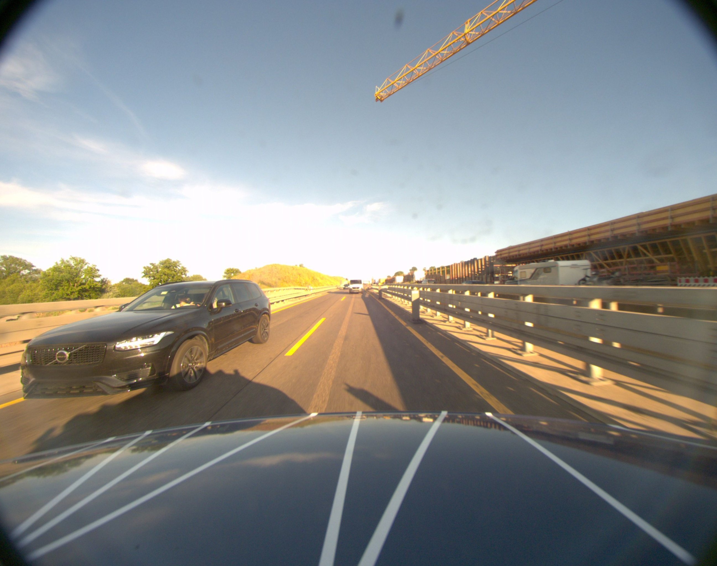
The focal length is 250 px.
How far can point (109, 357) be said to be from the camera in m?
3.18

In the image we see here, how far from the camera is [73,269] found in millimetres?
73632

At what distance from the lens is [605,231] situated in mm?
19314

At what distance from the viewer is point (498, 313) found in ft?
17.4

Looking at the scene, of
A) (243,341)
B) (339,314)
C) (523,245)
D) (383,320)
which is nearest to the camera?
(243,341)

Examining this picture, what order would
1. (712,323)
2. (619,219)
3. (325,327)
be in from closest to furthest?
(712,323) < (325,327) < (619,219)

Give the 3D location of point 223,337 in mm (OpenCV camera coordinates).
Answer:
(-2642, 993, 4895)

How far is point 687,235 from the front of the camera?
51.3 ft

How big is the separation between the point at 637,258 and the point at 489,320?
895 inches

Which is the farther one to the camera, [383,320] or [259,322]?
[383,320]

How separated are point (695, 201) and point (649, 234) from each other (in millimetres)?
2648

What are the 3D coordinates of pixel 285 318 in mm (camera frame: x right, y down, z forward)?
(-3791, 1651, 12759)

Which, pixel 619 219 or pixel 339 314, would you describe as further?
pixel 619 219

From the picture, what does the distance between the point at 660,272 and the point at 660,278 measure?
0.52 metres

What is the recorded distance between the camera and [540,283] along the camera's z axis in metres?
18.7

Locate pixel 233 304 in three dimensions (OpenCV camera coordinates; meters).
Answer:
(-2.77, 0.42, 5.49)

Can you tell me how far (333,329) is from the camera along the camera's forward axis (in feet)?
30.2

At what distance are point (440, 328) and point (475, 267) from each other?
1441 inches

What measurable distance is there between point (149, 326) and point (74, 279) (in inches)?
4354

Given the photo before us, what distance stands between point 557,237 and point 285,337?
27.3m

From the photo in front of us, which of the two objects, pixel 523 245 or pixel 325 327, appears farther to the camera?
pixel 523 245

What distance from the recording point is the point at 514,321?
478cm

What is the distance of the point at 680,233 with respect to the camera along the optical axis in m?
15.9
